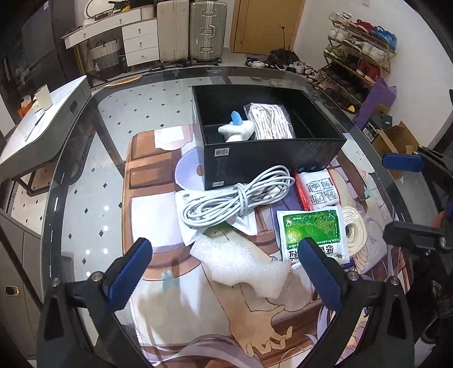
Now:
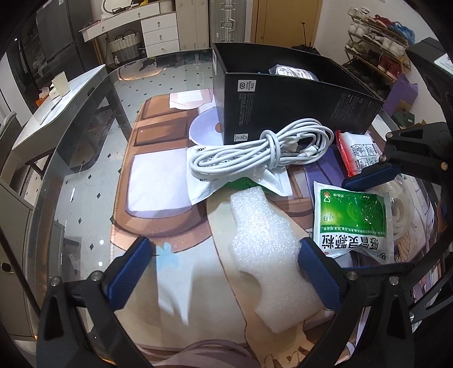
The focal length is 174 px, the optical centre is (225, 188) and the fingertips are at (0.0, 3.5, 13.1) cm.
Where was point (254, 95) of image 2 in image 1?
[228, 157]
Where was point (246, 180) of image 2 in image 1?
[223, 222]
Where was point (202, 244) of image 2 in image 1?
[194, 270]
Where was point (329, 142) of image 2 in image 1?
[291, 182]
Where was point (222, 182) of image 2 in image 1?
[205, 227]
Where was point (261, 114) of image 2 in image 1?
[234, 166]
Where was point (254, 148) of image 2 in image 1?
[228, 202]
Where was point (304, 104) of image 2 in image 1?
[270, 155]
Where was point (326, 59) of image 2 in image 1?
[299, 90]
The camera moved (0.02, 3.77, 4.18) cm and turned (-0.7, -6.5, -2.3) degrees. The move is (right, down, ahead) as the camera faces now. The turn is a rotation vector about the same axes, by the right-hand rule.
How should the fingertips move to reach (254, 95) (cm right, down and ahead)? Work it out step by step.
In image 1: (228, 157)
Lens distortion: too large to triangulate
Estimated depth ≈ 11.3 cm
Right of the camera ≈ 2.1 cm
Down from the camera ≈ -6.7 cm
From the fingertips = (right, down, depth) - fingertips = (2.1, -6.7, 11.3) - (0.0, 3.5, 13.1) = (2.1, -10.2, -1.8) cm
Between the fingers? no
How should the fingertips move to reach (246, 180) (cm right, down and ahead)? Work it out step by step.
In image 1: (223, 222)
Lens distortion: small
With the camera's turn undone = (223, 222) rotated by (0.7, 6.5, 2.3) degrees = (241, 220)
Shift in y = 220 - 180 = 40 px
Pixels from centre = 220 - 188 = 32 px
Depth = (focal length × move down - pixels from centre × move ahead) / shift = (174 × 3.77 - 32 × 4.18) / 40 = (655.98 - 133.76) / 40 = 522.22 / 40 = 13.1 cm
Right of the camera = (x - centre x) × depth / focal length = (246 - 225) × 13.1 / 174 = 1.6 cm
Down from the camera = (y - centre y) × depth / focal length = (180 - 188) × 13.1 / 174 = -0.6 cm
From the fingertips = (right, down, depth) - fingertips = (1.6, -0.6, 13.1) - (0.0, 3.5, 13.1) = (1.6, -4.1, 0.0) cm
Between the fingers? no
